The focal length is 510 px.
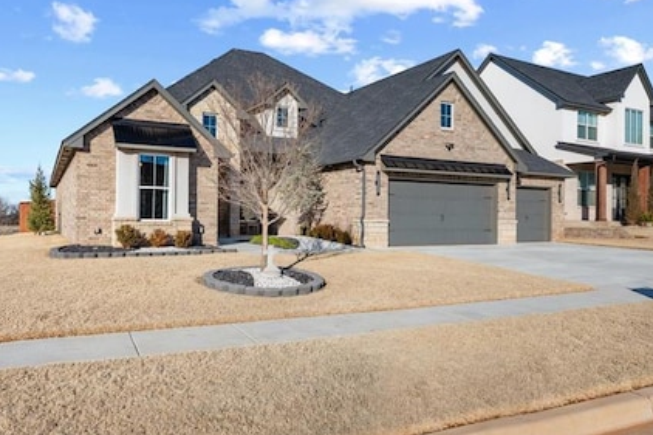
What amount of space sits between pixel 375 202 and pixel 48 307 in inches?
535

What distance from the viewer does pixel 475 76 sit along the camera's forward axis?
24339mm

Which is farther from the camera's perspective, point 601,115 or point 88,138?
point 601,115

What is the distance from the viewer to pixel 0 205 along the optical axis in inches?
1548

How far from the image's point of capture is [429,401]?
493cm

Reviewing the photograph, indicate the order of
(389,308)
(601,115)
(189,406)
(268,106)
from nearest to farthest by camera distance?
(189,406), (389,308), (268,106), (601,115)

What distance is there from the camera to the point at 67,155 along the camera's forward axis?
1871 centimetres

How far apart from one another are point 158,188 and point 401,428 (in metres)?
14.1

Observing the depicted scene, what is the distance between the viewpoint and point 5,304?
7.69m

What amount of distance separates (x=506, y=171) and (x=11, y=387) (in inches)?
830

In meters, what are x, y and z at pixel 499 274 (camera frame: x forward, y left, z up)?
(12.85, -4.07, -1.37)

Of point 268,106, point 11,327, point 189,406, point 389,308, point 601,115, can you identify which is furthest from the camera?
point 601,115

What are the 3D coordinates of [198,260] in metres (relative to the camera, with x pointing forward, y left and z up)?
(13.19, 3.36, -1.13)

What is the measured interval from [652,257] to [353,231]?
9.66 m

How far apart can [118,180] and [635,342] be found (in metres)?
14.1

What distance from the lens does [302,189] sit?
19678 mm

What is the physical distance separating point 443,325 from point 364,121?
16.2m

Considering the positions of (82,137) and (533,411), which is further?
(82,137)

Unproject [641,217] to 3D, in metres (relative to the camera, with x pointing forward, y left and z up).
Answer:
(29.50, -16.64, 0.00)

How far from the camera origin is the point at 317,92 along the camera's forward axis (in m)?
28.2

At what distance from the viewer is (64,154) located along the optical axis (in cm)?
1858

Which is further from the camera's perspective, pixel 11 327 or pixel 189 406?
pixel 11 327

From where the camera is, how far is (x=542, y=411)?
5.02 meters
